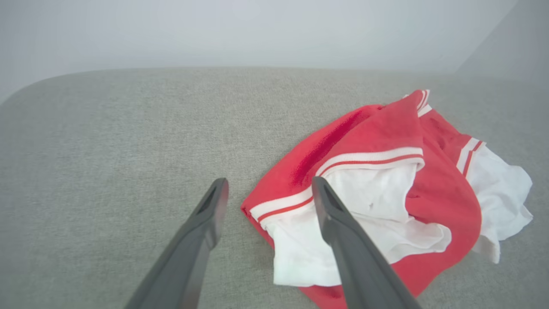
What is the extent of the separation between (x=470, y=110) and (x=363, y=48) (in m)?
0.221

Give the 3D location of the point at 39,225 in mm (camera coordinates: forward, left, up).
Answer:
(172, 204, -67)

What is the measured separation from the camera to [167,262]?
0.061 m

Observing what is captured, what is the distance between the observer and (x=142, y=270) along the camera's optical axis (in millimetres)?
164

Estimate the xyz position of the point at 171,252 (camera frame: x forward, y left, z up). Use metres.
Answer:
(0.064, 0.031, -0.032)

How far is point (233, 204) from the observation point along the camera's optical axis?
0.200 m

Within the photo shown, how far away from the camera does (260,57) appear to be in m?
0.412

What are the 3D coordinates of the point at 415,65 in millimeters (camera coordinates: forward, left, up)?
(471, -327, 192)

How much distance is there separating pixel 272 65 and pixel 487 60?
0.530m

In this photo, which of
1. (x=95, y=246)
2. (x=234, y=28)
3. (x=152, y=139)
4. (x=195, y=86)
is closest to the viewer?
(x=95, y=246)

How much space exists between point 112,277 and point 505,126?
0.562 meters

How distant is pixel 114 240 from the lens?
0.173 metres

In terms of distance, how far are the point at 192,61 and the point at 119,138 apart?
23.3 centimetres

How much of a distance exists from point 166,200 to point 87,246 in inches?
2.75

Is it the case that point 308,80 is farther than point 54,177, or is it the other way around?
point 308,80

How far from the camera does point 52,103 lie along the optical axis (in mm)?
248

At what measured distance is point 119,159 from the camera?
21.3 cm

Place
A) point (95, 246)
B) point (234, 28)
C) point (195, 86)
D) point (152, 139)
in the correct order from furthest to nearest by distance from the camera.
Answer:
point (234, 28) → point (195, 86) → point (152, 139) → point (95, 246)

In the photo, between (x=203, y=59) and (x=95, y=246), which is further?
(x=203, y=59)

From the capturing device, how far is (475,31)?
41.7 centimetres

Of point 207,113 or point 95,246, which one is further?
point 207,113

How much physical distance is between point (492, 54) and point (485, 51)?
0.028 meters

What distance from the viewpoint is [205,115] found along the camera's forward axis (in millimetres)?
263
